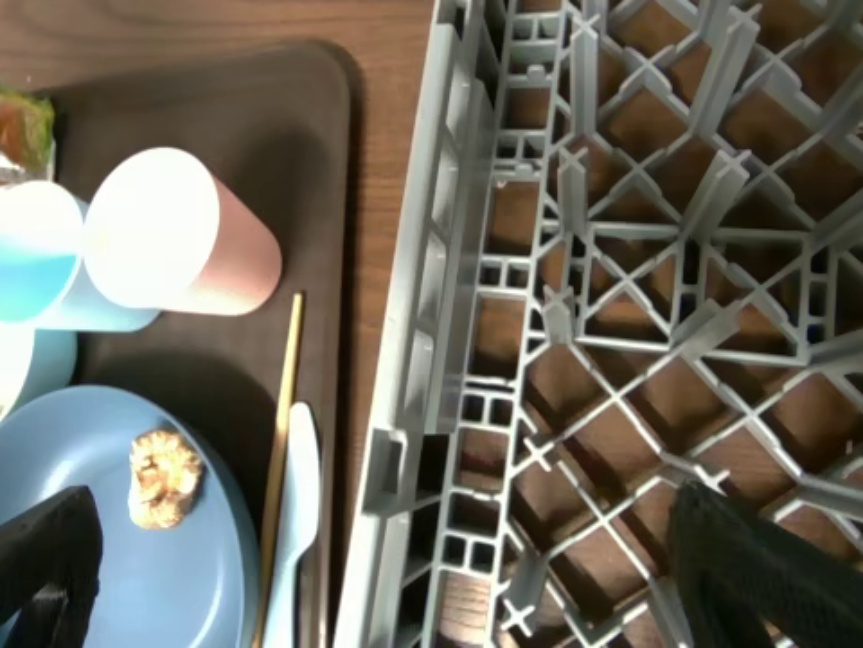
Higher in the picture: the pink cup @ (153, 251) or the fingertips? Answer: the pink cup @ (153, 251)
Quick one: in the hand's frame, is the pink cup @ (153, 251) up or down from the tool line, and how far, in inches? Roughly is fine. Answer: down 1
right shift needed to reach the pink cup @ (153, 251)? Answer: no
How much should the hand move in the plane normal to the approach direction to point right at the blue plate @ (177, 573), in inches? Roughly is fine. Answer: left 5 / down 8
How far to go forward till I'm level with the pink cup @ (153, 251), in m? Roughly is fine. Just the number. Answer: 0.22
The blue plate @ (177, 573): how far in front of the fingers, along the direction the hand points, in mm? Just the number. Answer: 166
